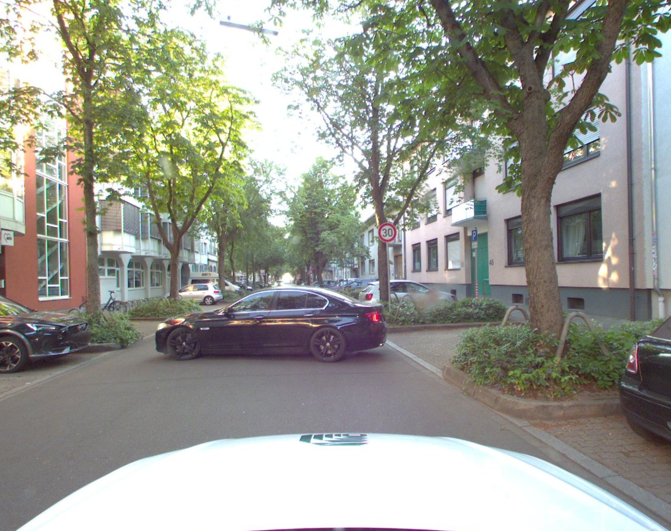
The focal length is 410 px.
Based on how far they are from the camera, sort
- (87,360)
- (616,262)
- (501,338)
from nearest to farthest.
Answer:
(501,338) → (87,360) → (616,262)

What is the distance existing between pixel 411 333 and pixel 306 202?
89.9 ft

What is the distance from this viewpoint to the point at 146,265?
31476mm

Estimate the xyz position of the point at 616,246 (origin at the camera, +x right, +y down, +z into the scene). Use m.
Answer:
(7.70, -0.50, 11.49)

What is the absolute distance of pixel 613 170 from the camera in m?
11.6

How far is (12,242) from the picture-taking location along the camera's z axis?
14.2 m

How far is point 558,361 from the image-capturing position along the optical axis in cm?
472

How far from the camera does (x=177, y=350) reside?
8.38 m

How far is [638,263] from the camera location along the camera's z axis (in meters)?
10.8

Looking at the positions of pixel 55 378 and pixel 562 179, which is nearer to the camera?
pixel 55 378

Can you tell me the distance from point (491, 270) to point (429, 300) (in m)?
5.75

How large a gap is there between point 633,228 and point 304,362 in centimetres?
923

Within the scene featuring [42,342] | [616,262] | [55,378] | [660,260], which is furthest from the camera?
[616,262]

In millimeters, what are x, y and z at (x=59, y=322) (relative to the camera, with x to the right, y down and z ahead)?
(-5484, 1116, 8020)

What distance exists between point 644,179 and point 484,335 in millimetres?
7988

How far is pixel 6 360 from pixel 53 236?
17.4 metres

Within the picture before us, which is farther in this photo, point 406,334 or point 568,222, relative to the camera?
point 568,222

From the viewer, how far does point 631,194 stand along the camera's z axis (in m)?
10.8

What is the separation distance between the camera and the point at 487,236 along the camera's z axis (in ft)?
62.7

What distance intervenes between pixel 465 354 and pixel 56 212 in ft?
77.2

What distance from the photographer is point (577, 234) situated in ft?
45.4

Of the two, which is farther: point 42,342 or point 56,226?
point 56,226

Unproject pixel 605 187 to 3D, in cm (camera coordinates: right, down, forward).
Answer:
(762, -214, 1182)
